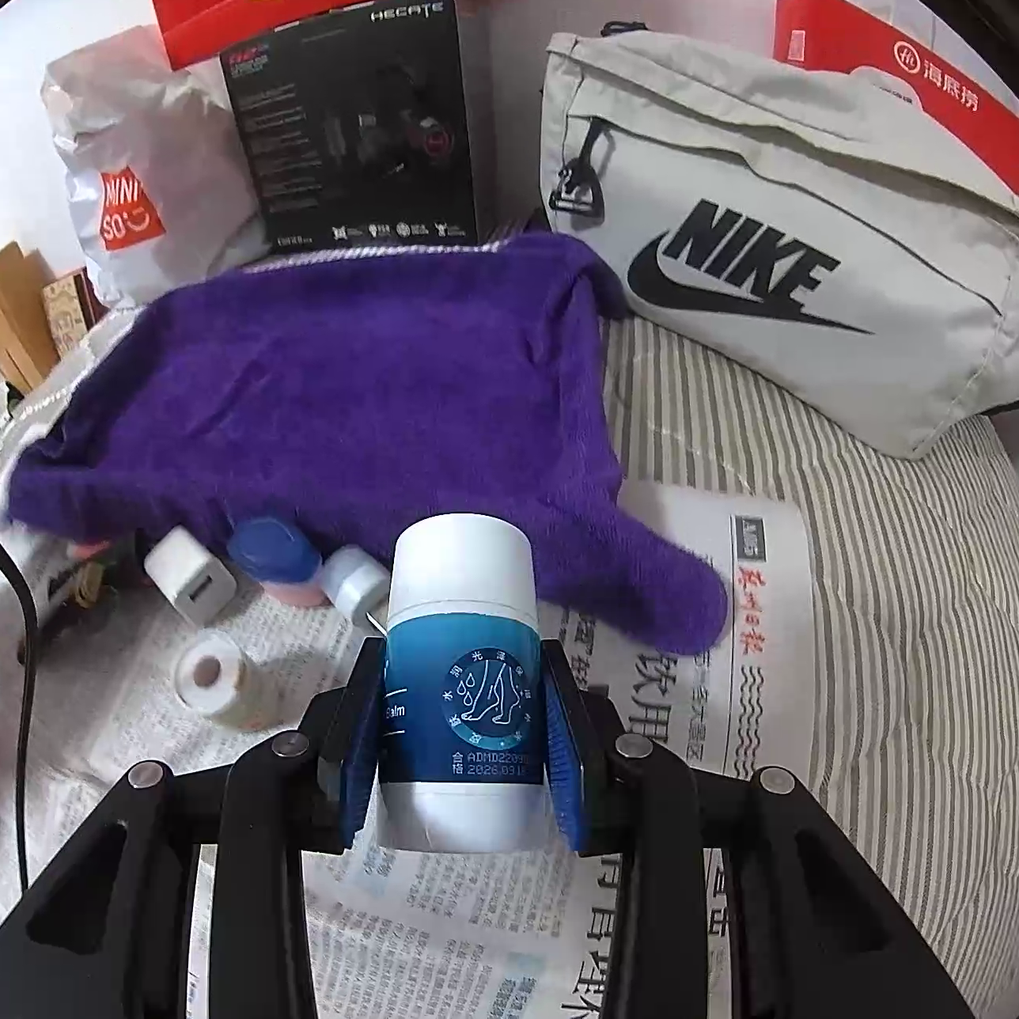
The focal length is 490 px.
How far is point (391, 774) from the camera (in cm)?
8.6
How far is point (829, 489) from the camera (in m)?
0.194
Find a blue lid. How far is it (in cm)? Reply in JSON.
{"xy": [270, 549], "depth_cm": 16.4}
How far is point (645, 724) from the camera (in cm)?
14.5
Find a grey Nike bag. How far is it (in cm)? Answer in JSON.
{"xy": [797, 221], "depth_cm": 16.3}
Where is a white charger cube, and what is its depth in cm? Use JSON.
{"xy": [191, 577], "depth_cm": 17.0}
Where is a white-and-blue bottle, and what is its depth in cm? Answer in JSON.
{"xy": [463, 714], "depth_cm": 8.7}
